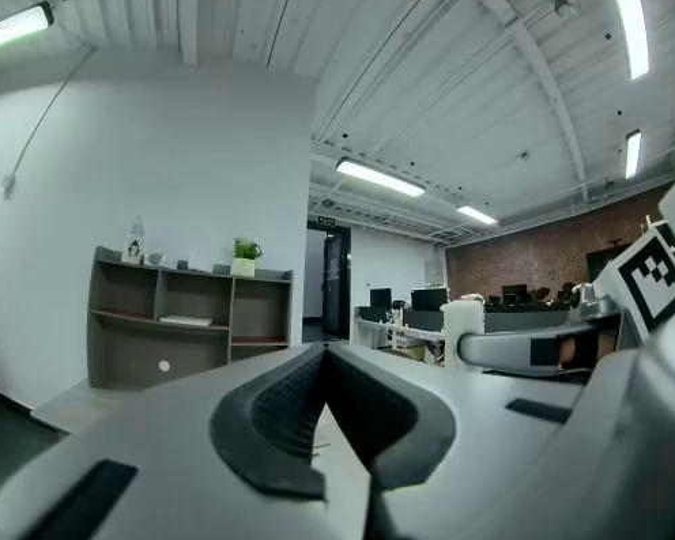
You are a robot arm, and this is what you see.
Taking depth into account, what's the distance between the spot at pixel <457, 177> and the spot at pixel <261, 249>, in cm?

roughly 296.6 centimetres

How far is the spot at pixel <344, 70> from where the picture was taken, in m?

roughly 1.184 metres

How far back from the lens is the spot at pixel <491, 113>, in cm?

roughly 141.7 centimetres

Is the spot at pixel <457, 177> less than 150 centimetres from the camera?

nope

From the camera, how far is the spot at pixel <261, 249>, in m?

roughly 0.959 metres

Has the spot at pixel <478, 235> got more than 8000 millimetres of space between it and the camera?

nope

